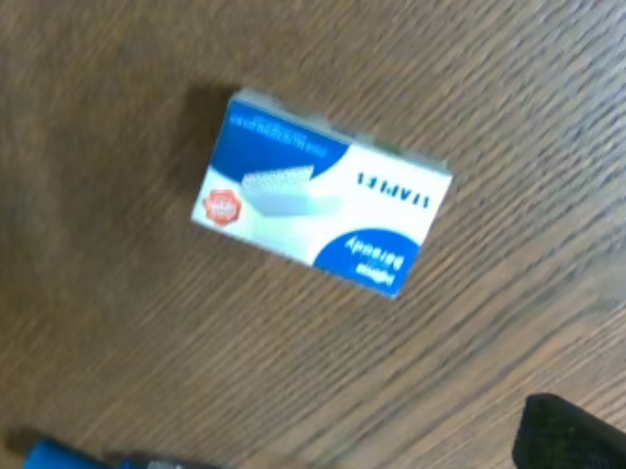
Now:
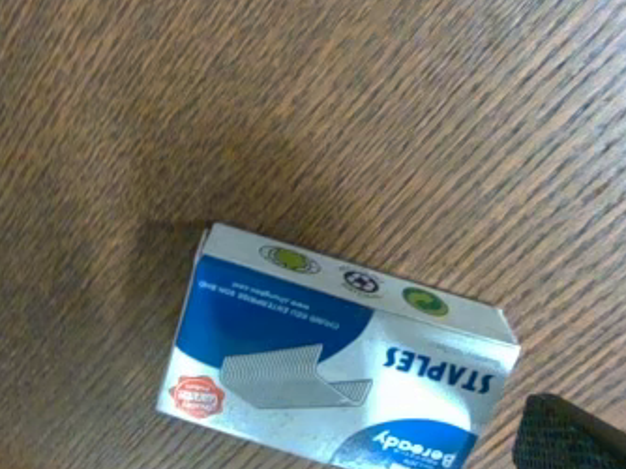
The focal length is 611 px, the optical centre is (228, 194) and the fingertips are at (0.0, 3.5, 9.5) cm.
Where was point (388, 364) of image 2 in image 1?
[359, 184]
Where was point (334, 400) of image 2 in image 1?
[320, 210]
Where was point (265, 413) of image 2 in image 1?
[269, 221]
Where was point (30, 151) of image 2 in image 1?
[113, 30]
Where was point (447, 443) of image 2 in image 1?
[397, 249]
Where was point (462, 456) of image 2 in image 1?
[407, 262]
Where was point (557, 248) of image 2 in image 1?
[486, 117]
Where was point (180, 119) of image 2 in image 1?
[223, 10]
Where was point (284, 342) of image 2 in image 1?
[286, 164]
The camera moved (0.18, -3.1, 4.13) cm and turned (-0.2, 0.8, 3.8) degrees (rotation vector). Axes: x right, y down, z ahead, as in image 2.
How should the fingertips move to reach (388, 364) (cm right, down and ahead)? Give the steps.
Match in image 1: (359, 184)
Lens distortion: small
With the camera's turn undone = (359, 184) rotated by (0.2, -0.8, -3.8) degrees = (349, 174)
Parallax in y = 174 − 364 = -190 px
Pixels from centre = 174 − 194 = -20 px
Depth = (focal length × move down − pixels from centre × move ahead) / parallax = (611 × (-3.1) − (-20) × 4.13) / (-190) = (-1894.1 − (-82.6)) / (-190) = -1811.5 / (-190) = 9.5 cm
Right of the camera = (x − centre x) × depth / focal length = (388 − 228) × 9.5 / 611 = 2.5 cm
Down from the camera = (y − centre y) × depth / focal length = (364 − 194) × 9.5 / 611 = 2.6 cm
Offset = (right, down, depth) − fingertips = (2.5, 2.6, 9.5) − (0.0, 3.5, 9.5) = (2.5, -0.9, 0.0) cm
Is that point where the fingertips would close? maybe
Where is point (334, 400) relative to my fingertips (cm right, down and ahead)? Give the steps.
Match in image 1: (320, 210)
Lens distortion: small
With the camera's turn undone = (320, 210) rotated by (0.2, -0.8, -3.8) degrees = (312, 202)
Parallax in y = 202 − 400 = -198 px
Pixels from centre = 202 − 194 = 8 px
Depth = (focal length × move down − pixels from centre × move ahead) / parallax = (611 × (-3.1) − 8 × 4.13) / (-198) = (-1894.1 − 33.04) / (-198) = -1927.14 / (-198) = 9.7 cm
Right of the camera = (x − centre x) × depth / focal length = (334 − 228) × 9.7 / 611 = 1.7 cm
Down from the camera = (y − centre y) × depth / focal length = (400 − 194) × 9.7 / 611 = 3.3 cm
Offset = (right, down, depth) − fingertips = (1.7, 3.3, 9.7) − (0.0, 3.5, 9.5) = (1.7, -0.2, 0.2) cm
Is that point where the fingertips would close? yes
